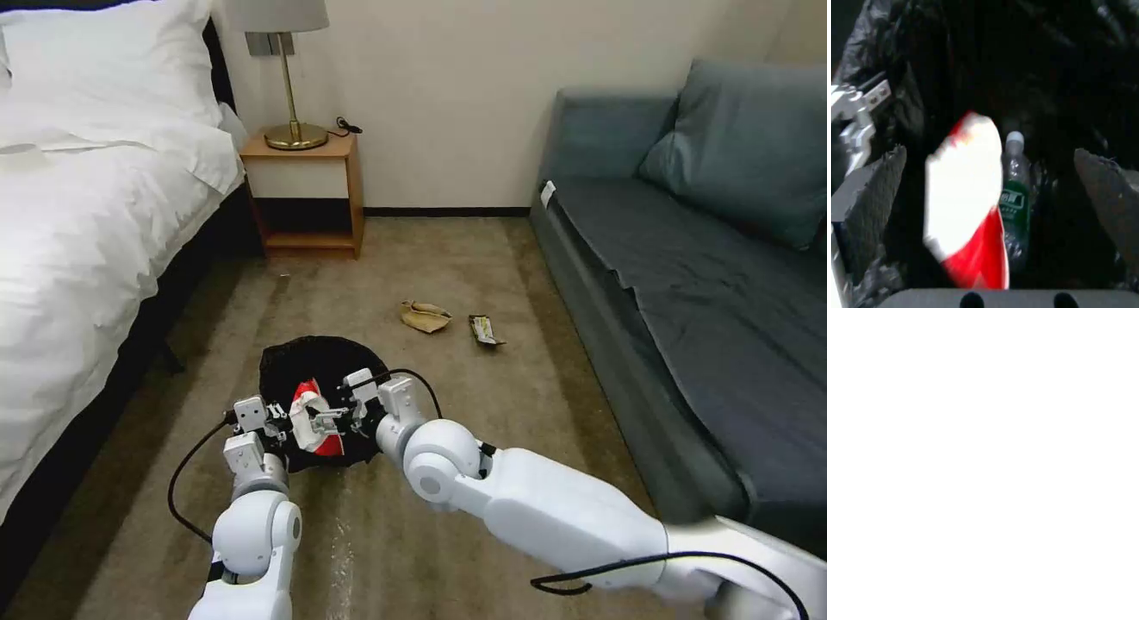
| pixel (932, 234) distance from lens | 21.1 cm |
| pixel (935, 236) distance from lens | 21.1 cm |
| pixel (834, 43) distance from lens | 45.9 cm |
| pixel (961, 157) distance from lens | 22.0 cm |
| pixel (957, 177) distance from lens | 22.1 cm |
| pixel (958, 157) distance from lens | 22.0 cm |
